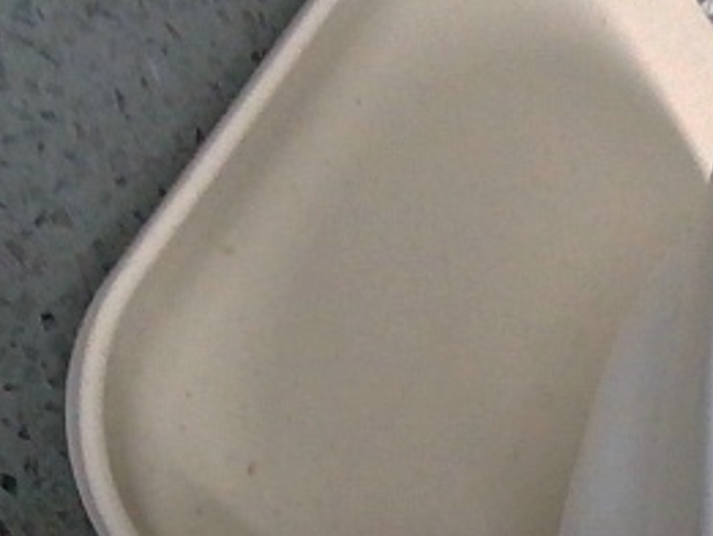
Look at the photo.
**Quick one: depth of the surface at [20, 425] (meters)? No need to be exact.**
0.15

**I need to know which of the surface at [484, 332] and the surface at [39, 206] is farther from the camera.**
surface at [484, 332]

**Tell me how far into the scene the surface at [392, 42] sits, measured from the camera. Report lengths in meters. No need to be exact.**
0.21

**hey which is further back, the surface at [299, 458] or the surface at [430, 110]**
surface at [430, 110]

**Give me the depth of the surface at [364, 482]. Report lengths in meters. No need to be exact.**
0.18

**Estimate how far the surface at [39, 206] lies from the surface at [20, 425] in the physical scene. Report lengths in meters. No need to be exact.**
0.03

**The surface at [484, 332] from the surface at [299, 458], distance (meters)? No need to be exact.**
0.05

